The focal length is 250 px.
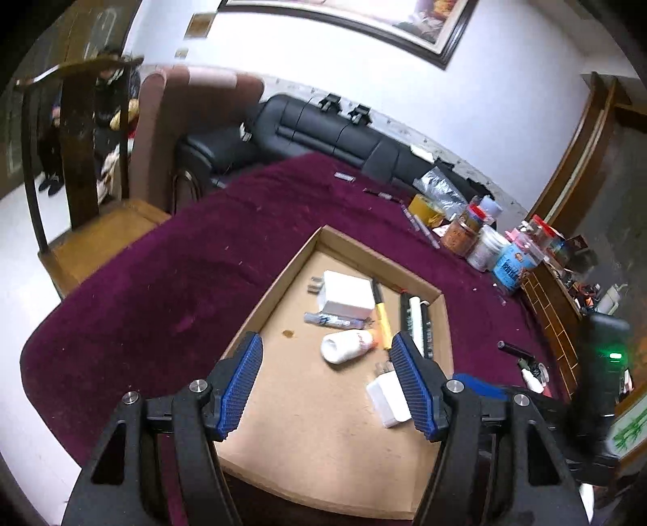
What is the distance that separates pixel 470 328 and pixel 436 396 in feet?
1.23

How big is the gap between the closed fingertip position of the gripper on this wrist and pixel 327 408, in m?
0.10

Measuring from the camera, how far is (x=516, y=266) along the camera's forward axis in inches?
19.70

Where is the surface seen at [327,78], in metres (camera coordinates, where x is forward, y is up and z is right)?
(1.335, 1.354, 0.020)

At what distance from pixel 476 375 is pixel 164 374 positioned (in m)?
0.38

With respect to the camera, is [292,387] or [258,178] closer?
[292,387]

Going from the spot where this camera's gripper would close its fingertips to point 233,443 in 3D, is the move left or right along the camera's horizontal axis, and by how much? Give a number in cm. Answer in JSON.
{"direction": "left", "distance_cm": 6.6}

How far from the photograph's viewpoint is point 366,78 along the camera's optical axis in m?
1.29

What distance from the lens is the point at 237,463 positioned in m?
0.13

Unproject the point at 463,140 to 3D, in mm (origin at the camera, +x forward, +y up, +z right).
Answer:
(1382, 947, 988)

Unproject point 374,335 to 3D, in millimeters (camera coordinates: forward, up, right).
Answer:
(270, -71, 56)

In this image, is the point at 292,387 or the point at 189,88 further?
the point at 189,88

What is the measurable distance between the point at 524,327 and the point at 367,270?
1.618 ft

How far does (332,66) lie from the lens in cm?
127.4

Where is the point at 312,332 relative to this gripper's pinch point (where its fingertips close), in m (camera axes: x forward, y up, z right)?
(0.112, -0.025, -0.012)

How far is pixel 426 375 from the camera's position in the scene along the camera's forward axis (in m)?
0.08

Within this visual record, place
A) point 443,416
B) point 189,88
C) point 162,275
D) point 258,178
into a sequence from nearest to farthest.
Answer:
point 443,416
point 162,275
point 258,178
point 189,88

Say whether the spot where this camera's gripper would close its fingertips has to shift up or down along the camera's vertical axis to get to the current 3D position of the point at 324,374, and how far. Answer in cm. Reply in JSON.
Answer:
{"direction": "down", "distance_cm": 5.8}

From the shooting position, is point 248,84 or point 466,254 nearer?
point 466,254

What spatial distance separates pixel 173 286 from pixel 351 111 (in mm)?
1656

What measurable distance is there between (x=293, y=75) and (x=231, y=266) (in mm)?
1787

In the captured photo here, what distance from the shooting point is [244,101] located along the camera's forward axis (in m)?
1.29

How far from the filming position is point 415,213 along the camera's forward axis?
65.2cm

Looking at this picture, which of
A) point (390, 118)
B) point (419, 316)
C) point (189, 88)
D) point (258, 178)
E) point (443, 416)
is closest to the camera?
point (443, 416)

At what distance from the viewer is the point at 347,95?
1394mm

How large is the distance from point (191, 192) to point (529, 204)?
2432mm

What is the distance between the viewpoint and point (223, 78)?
98.5 centimetres
